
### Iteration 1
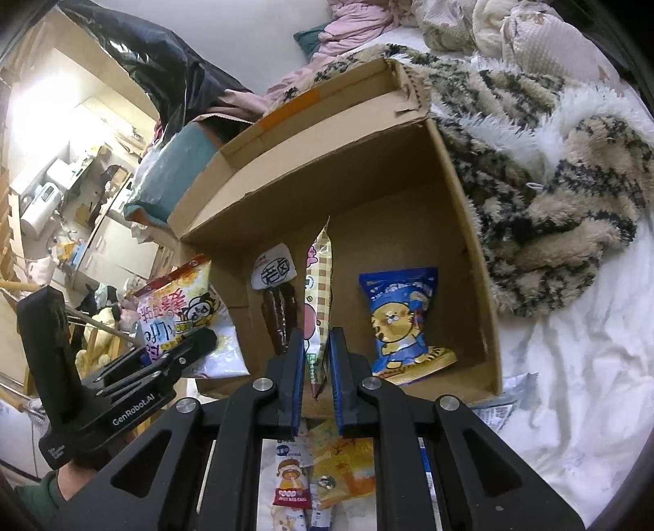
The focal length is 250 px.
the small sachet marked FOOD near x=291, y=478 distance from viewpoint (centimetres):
19.6

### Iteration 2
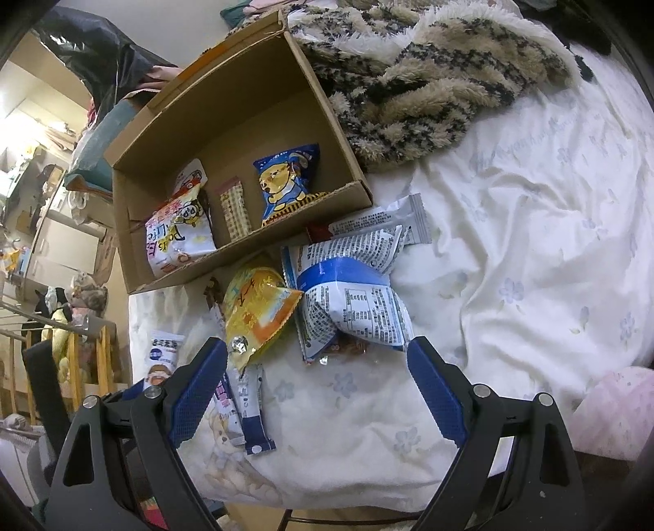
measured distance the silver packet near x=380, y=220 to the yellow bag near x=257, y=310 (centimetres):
12.4

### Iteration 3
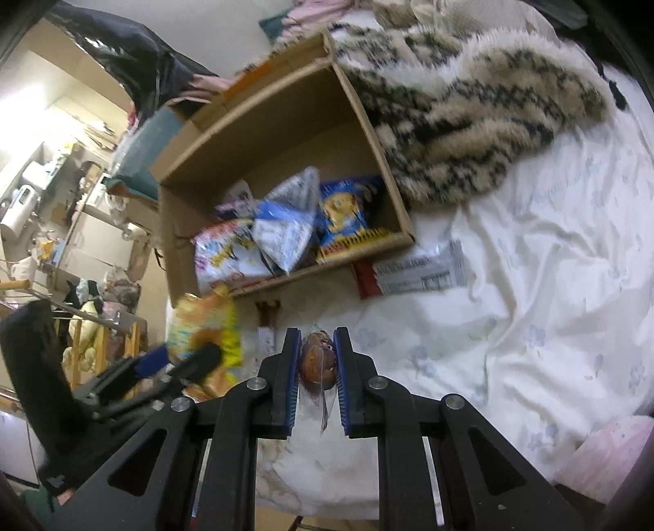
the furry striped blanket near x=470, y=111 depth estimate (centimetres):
16.7
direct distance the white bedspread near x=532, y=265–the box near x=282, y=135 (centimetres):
30.7
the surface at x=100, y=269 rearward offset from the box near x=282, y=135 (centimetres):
153.9
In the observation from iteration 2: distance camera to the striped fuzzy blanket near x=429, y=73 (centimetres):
16.3
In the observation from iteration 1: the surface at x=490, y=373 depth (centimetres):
12.5
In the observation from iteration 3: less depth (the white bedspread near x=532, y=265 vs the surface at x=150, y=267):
white bedspread near x=532, y=265
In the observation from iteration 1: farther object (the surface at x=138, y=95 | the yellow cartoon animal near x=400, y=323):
surface at x=138, y=95
